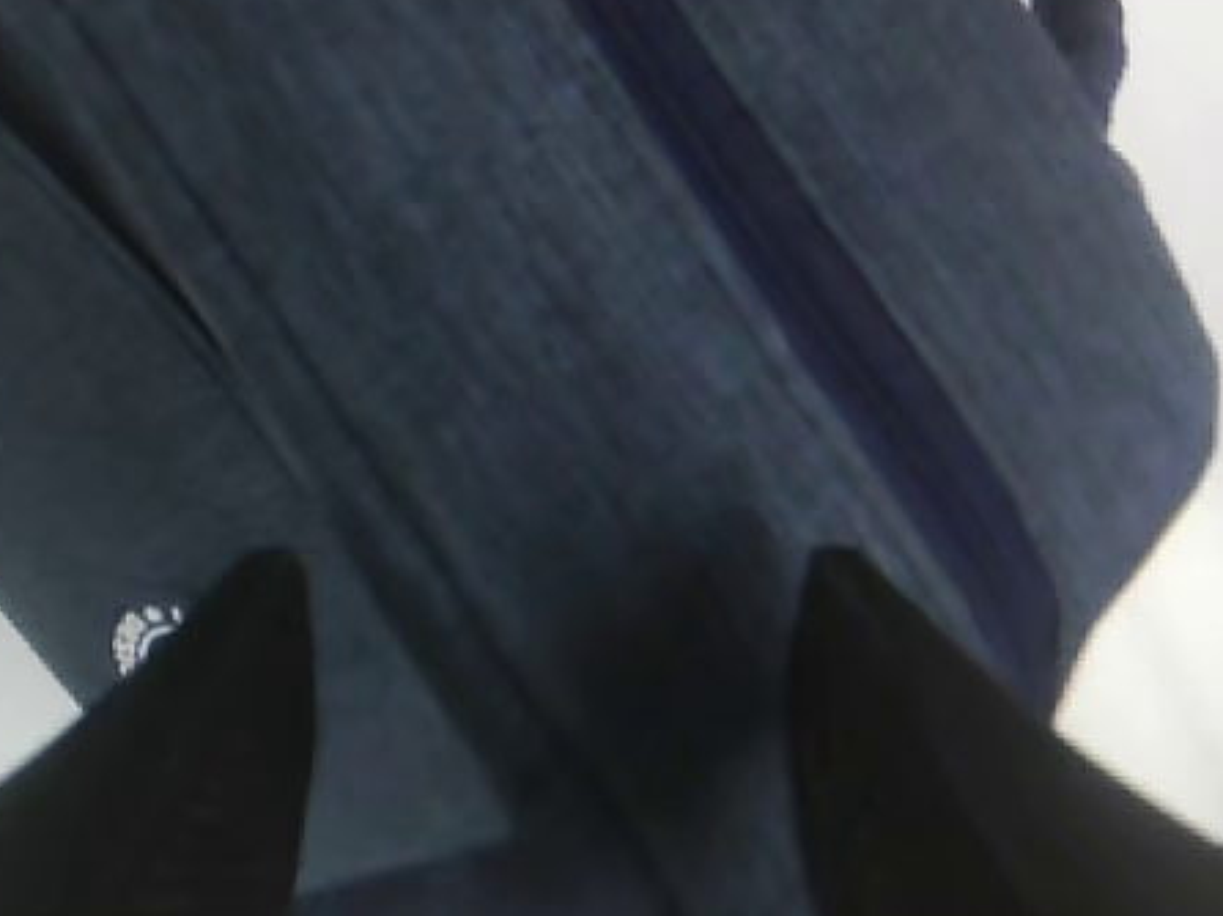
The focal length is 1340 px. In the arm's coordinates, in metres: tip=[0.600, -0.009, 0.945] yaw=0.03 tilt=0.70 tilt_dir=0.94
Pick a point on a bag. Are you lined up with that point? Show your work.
Bag: at (239, 130)
Where the gripper would land if lowered straight down: (560, 688)
Offset right in the picture ≈ -0.031 m
Offset up in the picture ≈ 0.047 m
Picture right, in the arm's axes = (cos(yaw), sin(yaw)) = (cos(0.03), sin(0.03)) = (1.000, 0.030)
Picture up, in the arm's axes = (-sin(yaw), cos(yaw)) = (-0.030, 1.000)
Move = offset right × picture right + offset up × picture up = -0.031 × (1.000, 0.030) + 0.047 × (-0.030, 1.000) = (-0.032, 0.046) m
Goal = tip + move = (0.600, -0.009) + (-0.032, 0.046) = (0.568, 0.037) m
Length of the move = √((-0.032)² + 0.046²) = 0.056 m
Lined up (within 0.02 m)? 0.056 ≥ 0.02, so no
